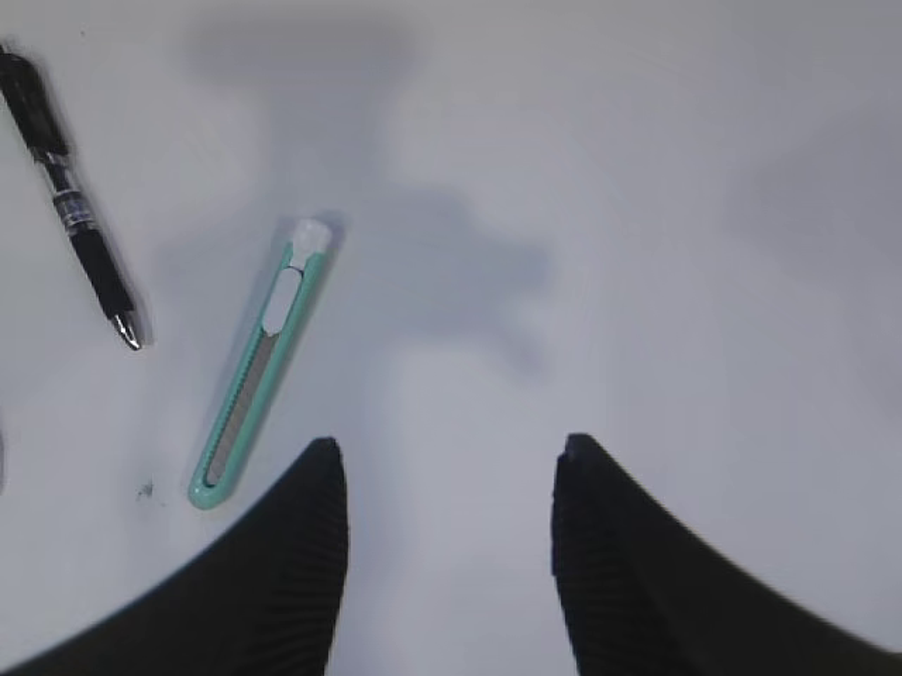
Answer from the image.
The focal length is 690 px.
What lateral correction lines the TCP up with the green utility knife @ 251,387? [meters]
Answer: 0.079m to the left
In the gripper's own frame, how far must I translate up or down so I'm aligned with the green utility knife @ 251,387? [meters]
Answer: 0.076m down
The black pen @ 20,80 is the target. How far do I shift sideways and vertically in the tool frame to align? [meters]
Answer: 0.177m to the left / 0.040m up
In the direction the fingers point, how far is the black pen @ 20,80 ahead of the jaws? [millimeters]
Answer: 215mm
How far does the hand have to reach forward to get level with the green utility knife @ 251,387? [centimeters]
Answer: 15.3cm
